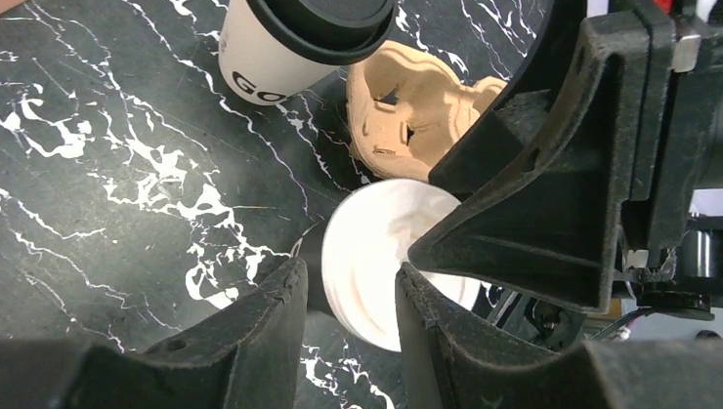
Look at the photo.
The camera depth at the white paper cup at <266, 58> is 9.2 inches.
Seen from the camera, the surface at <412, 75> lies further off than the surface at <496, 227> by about 6.7 inches.
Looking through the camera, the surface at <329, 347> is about 12.0 inches away.
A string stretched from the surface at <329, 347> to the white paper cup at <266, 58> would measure 7.9 inches.
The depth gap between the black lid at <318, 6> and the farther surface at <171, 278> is 2.4 inches.
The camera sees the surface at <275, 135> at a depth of 12.2 inches.
